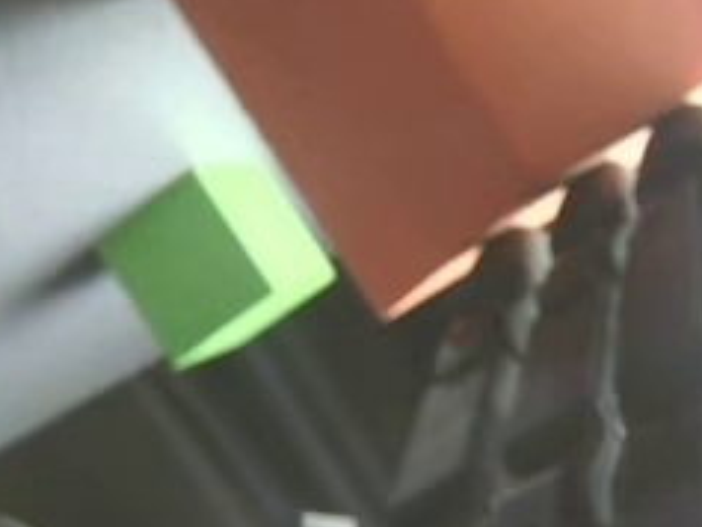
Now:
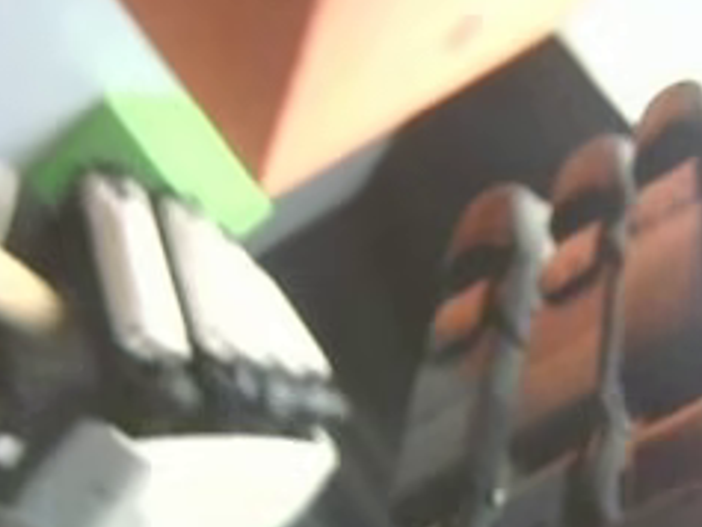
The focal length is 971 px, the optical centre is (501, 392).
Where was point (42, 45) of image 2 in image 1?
[151, 130]
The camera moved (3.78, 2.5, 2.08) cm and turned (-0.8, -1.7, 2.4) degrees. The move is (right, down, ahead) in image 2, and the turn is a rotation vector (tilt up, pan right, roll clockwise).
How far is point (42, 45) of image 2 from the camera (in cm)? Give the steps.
In image 1: (151, 130)
Lens distortion: small
Without the rotation = (151, 130) rotated by (0.8, 1.7, -2.4) degrees = (171, 132)
Shift in x = 171 - 42 = 129 px
Pixels from centre = 171 - 501 = -330 px
Depth = (focal length * move right - pixels from centre * move ahead) / shift = (971 * 3.78 - (-330) * 2.08) / 129 = (3670.38 - (-686.4)) / 129 = 4356.78 / 129 = 33.8 cm
